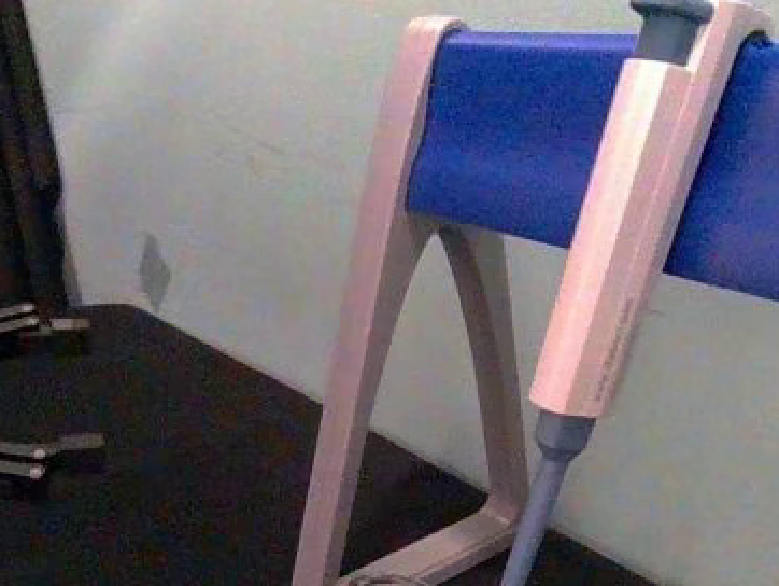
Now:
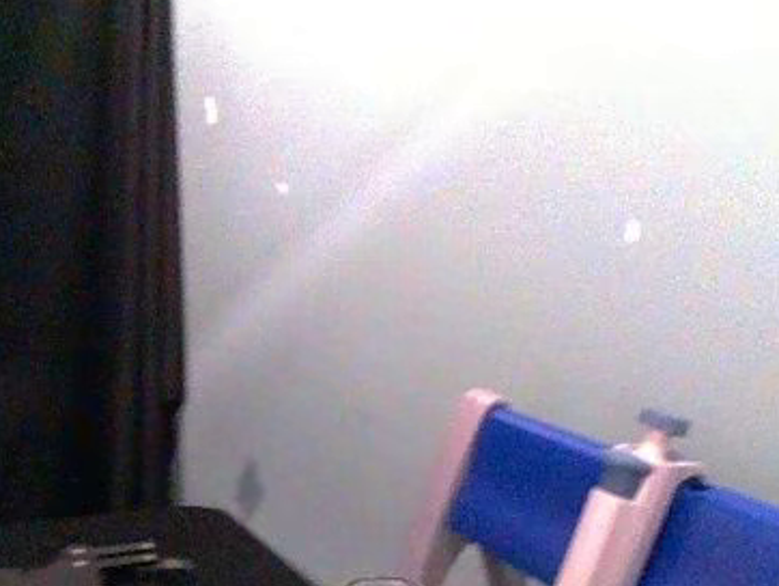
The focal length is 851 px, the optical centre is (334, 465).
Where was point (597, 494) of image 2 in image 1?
[632, 67]
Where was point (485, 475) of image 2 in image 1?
[447, 128]
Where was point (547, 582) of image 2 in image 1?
[553, 239]
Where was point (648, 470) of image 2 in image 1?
[706, 14]
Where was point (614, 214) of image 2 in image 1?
out of view
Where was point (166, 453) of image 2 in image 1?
[52, 253]
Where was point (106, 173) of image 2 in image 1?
out of view
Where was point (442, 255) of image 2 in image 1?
out of view
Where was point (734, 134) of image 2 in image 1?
out of view
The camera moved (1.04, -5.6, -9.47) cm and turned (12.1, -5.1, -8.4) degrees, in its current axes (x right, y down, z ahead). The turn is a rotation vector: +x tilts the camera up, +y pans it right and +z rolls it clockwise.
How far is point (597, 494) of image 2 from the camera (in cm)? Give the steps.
In image 1: (632, 67)
Lens distortion: small
With the camera's turn undone = (632, 67) rotated by (-12.1, 5.1, 8.4) degrees = (738, 309)
Shift in y = 309 - 494 = -185 px
Pixels from centre = 309 - 465 = -156 px
Depth = (focal length * move down - pixels from centre * move ahead) / shift = (851 * (-5.6) - (-156) * (-9.47)) / (-185) = (-4765.6 - 1477.32) / (-185) = -6242.92 / (-185) = 33.7 cm
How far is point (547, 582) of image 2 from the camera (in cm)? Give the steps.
In image 1: (553, 239)
Lens distortion: small
With the camera's turn undone = (553, 239) rotated by (-12.1, 5.1, 8.4) degrees = (646, 459)
Shift in y = 459 - 582 = -123 px
Pixels from centre = 459 - 465 = -6 px
Depth = (focal length * move down - pixels from centre * move ahead) / shift = (851 * (-5.6) - (-6) * (-9.47)) / (-123) = (-4765.6 - 56.82) / (-123) = -4822.42 / (-123) = 39.2 cm
